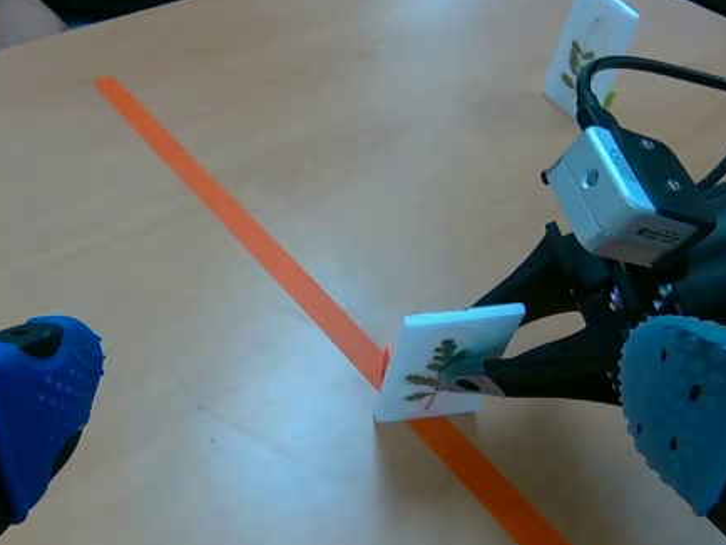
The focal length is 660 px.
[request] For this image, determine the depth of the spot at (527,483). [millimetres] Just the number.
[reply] 335
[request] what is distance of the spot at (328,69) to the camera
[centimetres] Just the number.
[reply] 58.3
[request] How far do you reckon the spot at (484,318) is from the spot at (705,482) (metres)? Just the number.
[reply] 0.203
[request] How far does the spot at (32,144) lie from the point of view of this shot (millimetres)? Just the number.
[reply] 484
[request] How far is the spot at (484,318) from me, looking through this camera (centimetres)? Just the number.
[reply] 29.9
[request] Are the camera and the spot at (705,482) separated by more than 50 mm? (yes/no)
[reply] Yes
